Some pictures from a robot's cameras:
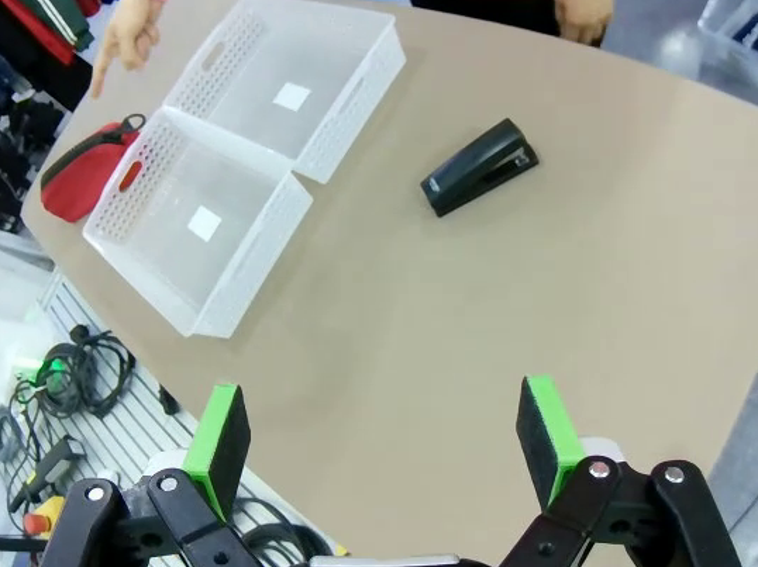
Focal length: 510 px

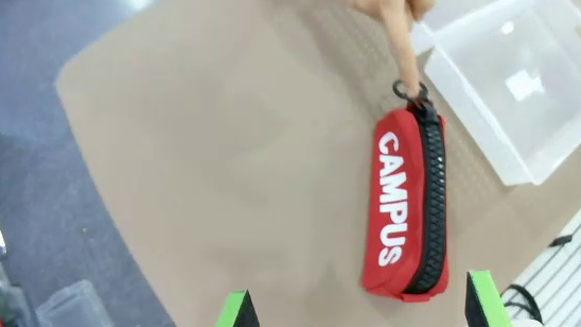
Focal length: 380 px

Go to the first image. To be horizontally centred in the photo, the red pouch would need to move right.
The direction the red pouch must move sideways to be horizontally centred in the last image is left.
